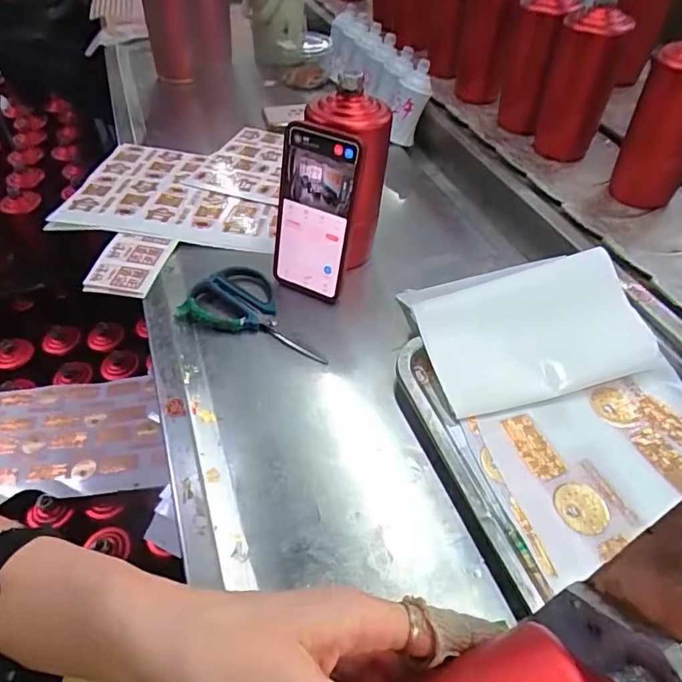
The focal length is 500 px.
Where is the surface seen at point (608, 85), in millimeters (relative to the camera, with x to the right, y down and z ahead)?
(380, -363, 717)

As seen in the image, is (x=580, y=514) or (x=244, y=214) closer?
(x=580, y=514)

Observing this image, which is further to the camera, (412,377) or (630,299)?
(630,299)

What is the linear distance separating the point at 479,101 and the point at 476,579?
2.590 feet

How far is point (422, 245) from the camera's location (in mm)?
653

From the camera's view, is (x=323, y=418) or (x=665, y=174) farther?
(x=665, y=174)

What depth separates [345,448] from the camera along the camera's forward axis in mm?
420

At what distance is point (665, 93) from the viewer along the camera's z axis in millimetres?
580

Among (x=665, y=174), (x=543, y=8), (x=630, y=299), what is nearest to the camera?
(x=630, y=299)

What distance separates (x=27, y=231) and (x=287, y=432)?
0.974 metres

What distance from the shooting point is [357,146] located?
1.466 feet

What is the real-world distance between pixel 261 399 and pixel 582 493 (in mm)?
276

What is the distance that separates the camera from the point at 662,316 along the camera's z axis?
0.501 m

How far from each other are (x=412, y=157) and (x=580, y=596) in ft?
2.449

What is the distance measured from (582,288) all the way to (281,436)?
0.329 meters

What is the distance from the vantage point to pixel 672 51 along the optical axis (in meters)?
0.570

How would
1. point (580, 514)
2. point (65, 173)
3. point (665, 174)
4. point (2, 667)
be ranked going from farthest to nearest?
point (65, 173), point (665, 174), point (580, 514), point (2, 667)

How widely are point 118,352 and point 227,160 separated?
0.496 meters

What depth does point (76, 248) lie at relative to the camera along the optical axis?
3.687ft

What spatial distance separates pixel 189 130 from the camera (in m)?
1.064

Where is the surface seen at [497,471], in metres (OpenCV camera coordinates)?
(0.127, 0.105, 0.409)

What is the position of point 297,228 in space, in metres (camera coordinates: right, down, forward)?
(-0.044, -0.114, 0.512)

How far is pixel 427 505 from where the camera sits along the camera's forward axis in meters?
0.384
